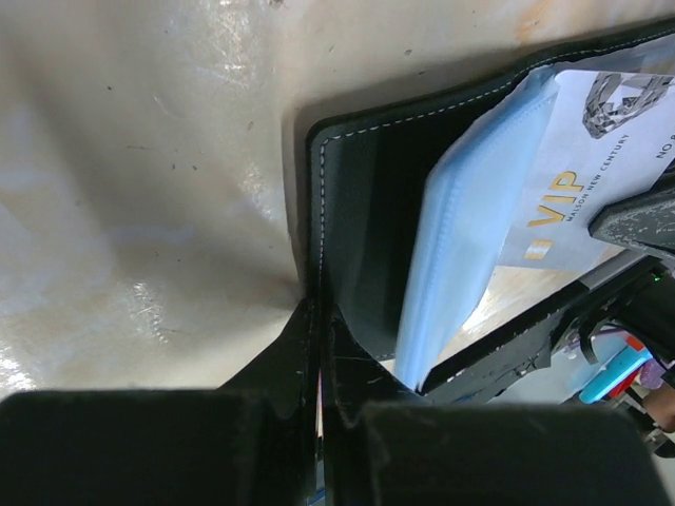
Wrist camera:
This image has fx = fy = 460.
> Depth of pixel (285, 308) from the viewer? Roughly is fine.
0.15 metres.
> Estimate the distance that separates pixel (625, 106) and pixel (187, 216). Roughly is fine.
0.13 metres.
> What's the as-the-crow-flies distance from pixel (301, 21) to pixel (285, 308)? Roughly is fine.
0.09 metres.
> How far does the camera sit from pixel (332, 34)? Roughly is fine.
0.09 metres.
